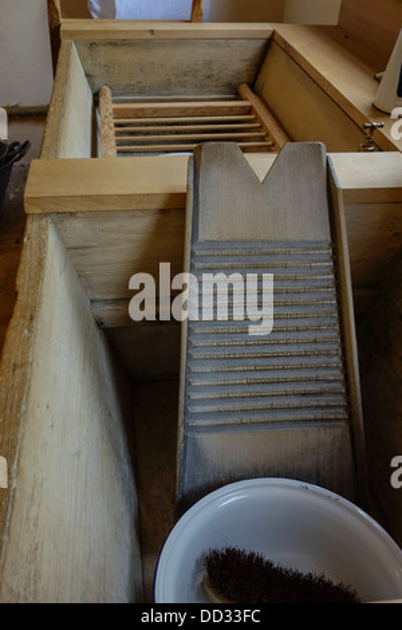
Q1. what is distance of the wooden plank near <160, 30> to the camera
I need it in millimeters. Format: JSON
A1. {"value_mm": 1648}

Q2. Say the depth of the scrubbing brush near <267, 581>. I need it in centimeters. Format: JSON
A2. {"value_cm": 93.8}

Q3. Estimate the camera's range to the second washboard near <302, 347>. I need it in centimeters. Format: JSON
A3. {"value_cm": 105.1}

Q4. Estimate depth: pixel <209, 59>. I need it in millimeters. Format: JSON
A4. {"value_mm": 1709}

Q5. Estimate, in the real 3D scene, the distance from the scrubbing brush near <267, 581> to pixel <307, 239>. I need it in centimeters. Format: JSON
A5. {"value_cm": 50.8}

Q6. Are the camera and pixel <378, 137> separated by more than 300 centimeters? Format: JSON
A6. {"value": false}

